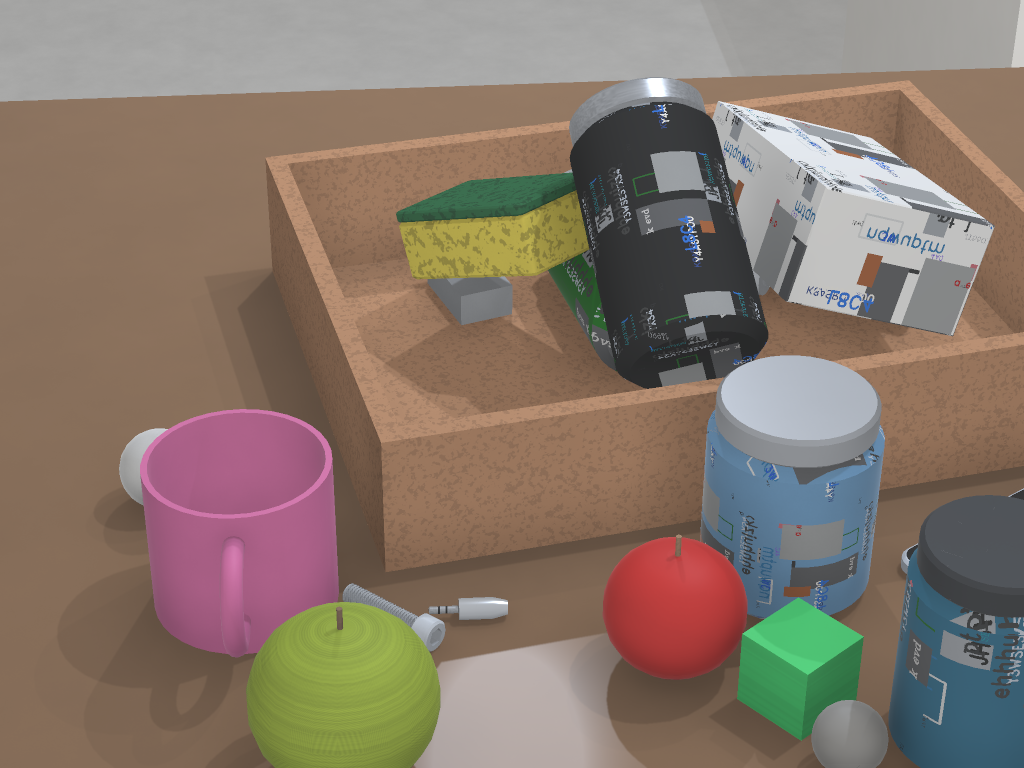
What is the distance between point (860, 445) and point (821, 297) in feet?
0.546

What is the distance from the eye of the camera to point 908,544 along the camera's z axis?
1053 millimetres

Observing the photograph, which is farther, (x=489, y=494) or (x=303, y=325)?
(x=303, y=325)

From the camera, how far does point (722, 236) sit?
1066mm

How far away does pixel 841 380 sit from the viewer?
3.236 feet

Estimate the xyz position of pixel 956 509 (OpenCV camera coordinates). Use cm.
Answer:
(18.4, 5.2, 89.5)

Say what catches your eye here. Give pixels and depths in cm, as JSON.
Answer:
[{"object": "box", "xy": [848, 222], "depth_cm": 109.3}, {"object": "plug", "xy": [475, 608], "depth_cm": 99.6}]

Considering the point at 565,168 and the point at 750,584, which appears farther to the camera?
the point at 565,168

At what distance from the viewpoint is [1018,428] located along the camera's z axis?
1095 millimetres

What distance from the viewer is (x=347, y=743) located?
0.862 m

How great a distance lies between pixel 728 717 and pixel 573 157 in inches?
12.48

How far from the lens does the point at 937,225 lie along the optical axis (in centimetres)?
110.7

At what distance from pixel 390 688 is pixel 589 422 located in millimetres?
202

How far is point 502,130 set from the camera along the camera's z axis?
126.5 centimetres

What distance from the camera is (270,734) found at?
0.872m

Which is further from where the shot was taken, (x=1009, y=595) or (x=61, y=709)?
(x=61, y=709)

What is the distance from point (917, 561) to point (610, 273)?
25.5cm

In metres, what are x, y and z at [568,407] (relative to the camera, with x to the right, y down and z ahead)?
(0.027, 0.011, 1.017)
